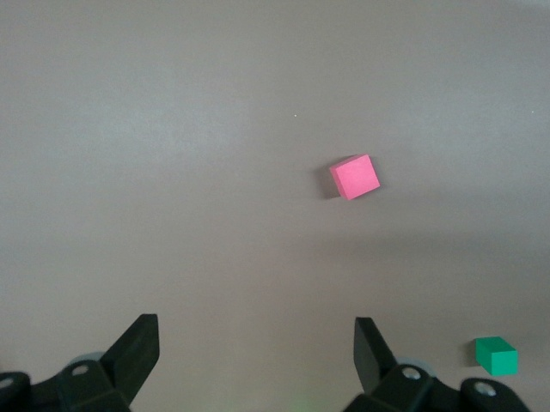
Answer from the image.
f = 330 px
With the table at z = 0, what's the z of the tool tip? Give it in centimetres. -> About 46.7cm
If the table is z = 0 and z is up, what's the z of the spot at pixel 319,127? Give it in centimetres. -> About 0.0cm
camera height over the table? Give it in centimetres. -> About 62.0cm
